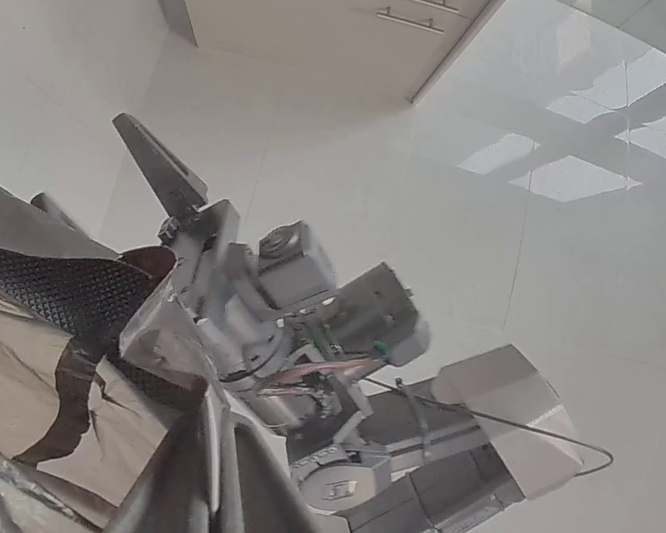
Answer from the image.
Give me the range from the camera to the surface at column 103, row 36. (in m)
Looks like 0.735 metres.
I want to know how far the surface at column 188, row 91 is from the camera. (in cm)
The surface at column 188, row 91 sits about 110.4 centimetres away.
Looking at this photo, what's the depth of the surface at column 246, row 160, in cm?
That's 112.5 centimetres.
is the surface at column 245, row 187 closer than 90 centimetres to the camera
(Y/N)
N
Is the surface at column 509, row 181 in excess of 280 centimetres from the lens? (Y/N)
N
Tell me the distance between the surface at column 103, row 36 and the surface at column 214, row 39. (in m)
It comes to 0.380 metres.
